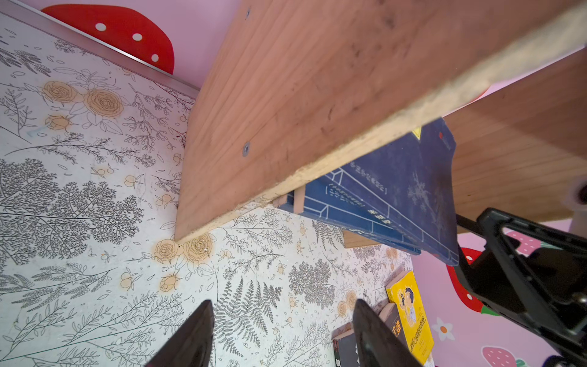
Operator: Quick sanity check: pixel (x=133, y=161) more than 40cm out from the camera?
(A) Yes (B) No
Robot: B
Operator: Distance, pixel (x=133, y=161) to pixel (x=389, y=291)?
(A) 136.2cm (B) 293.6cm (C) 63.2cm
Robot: C
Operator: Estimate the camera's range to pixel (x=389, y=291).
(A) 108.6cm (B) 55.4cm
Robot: B
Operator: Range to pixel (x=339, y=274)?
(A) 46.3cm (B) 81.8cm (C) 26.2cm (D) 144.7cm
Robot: A
